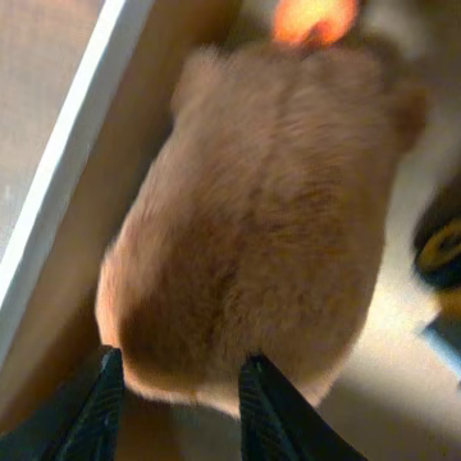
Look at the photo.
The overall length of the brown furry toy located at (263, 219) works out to 97 millimetres.
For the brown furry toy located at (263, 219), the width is 67 millimetres.
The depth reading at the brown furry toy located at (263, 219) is 105 millimetres.
